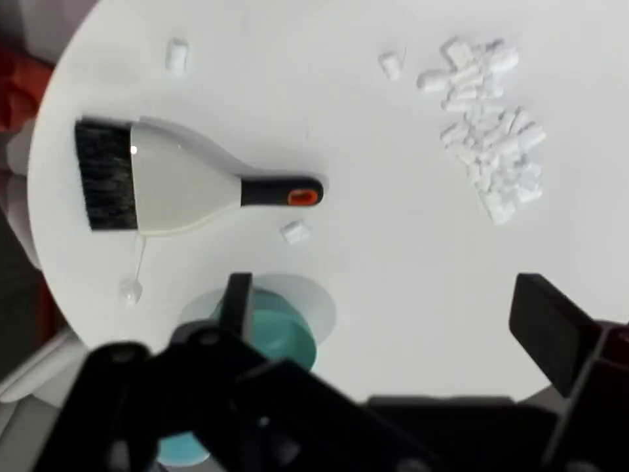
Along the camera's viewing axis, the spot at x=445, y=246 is 487 mm out.
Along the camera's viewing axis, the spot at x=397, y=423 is 90 mm out.
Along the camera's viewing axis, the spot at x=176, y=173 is 399 mm out.
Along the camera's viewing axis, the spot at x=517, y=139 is 431 mm out.
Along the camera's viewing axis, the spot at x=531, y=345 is 151 mm out.
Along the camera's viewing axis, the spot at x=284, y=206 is 449 mm out.
